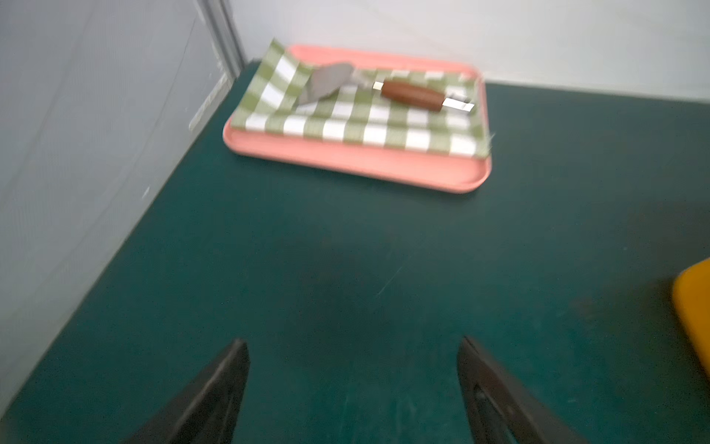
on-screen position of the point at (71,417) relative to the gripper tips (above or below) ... below
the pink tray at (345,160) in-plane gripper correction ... 0.7 centimetres to the left and 1.4 centimetres up
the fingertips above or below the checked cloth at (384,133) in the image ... below
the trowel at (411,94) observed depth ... 31.7 centimetres
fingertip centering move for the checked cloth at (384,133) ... 3.8 centimetres to the right and 3.8 centimetres up
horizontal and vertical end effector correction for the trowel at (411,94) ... 7.6 centimetres to the right and 7.5 centimetres up
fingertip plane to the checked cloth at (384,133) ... 23.7 centimetres
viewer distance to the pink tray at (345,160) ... 28.2 centimetres
